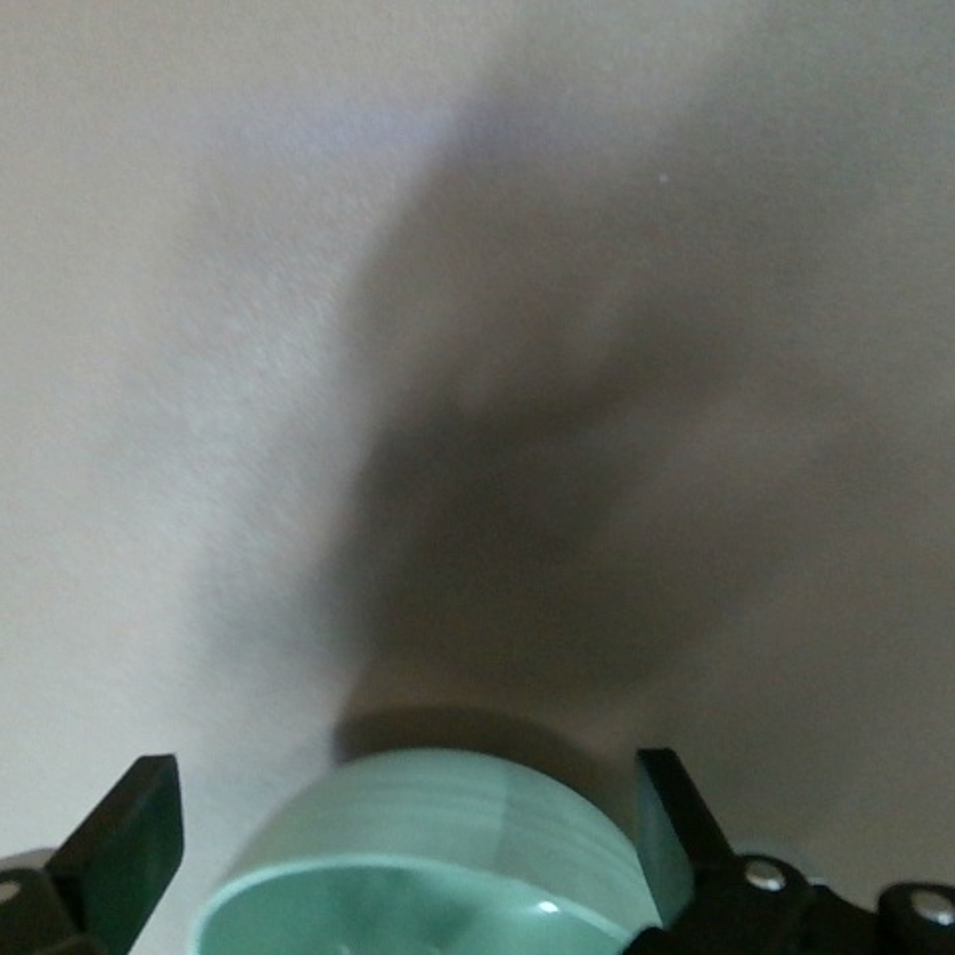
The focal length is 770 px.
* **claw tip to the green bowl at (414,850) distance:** 0.019 m.
